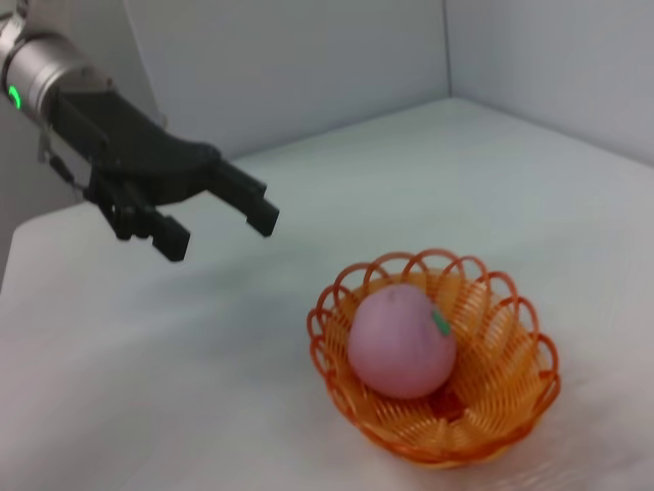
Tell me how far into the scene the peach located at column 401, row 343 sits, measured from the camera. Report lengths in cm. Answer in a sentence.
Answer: The camera sees the peach located at column 401, row 343 at a depth of 33.5 cm.
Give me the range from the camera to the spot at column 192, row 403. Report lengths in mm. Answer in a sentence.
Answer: The spot at column 192, row 403 appears at a camera distance of 400 mm.
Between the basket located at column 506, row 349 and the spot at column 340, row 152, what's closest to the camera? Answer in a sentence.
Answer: Between the basket located at column 506, row 349 and the spot at column 340, row 152, the one that comes first in depth is the basket located at column 506, row 349.
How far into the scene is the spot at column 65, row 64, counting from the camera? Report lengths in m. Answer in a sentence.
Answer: The distance between the lens and the spot at column 65, row 64 is 0.424 m.
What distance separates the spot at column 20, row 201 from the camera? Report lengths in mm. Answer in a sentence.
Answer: From the viewpoint of this photo, the spot at column 20, row 201 is 1145 mm away.
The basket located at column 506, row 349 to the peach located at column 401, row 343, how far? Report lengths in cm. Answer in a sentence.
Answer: The peach located at column 401, row 343 lies at a distance from the basket located at column 506, row 349 of about 6.7 cm.
